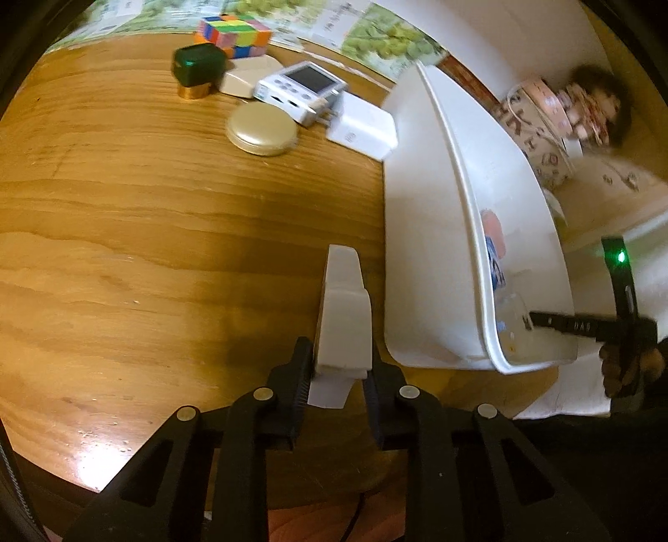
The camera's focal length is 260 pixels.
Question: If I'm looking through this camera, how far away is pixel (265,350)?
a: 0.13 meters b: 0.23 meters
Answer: a

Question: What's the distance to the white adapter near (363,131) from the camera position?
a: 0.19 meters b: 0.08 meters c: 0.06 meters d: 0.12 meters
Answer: a

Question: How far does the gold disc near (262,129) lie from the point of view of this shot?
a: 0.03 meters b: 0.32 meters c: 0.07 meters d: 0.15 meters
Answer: d

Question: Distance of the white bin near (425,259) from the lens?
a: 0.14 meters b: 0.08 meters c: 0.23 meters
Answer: a

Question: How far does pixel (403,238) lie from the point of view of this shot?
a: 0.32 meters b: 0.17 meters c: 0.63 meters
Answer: b

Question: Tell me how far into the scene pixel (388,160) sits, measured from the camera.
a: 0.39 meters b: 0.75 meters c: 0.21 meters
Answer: c

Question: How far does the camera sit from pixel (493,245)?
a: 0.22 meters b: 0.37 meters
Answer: a

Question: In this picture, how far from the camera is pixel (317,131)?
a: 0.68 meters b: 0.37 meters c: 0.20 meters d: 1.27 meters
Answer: c

